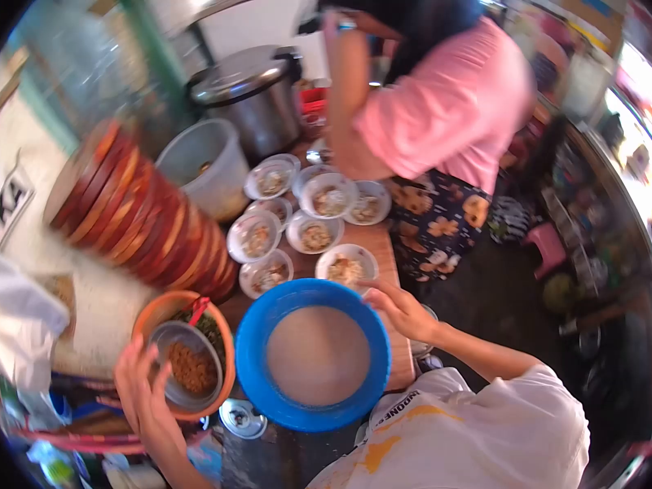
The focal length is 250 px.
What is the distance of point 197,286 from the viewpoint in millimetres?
597

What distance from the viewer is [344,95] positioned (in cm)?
31.0

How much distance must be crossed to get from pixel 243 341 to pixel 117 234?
14.58 inches

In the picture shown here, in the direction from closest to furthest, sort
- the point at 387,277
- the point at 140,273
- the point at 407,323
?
the point at 407,323 < the point at 140,273 < the point at 387,277

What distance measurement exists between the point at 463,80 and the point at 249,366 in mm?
687

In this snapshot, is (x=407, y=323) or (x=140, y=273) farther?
(x=140, y=273)

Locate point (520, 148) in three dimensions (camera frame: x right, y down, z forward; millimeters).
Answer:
(1263, -621, 1178)

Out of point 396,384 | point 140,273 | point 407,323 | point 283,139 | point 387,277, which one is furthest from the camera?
point 283,139

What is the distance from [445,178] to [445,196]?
0.06 metres

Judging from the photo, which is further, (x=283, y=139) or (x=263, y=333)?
(x=283, y=139)

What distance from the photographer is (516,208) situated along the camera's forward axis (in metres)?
1.37

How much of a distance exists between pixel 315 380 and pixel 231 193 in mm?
585

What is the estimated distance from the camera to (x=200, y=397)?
1.473 feet

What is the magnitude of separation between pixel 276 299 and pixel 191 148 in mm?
610

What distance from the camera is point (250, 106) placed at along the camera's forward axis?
29.53 inches

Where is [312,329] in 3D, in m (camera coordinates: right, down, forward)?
(-0.039, 0.232, 0.660)

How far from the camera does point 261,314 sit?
588 mm

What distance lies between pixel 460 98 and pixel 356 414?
0.58 meters

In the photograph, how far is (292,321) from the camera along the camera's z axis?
2.355 feet

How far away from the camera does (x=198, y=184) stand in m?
0.60

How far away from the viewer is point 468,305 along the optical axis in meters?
1.39

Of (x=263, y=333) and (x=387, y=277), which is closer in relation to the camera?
(x=263, y=333)

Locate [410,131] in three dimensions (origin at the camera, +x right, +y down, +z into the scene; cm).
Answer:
(10.8, -14.6, 28.7)
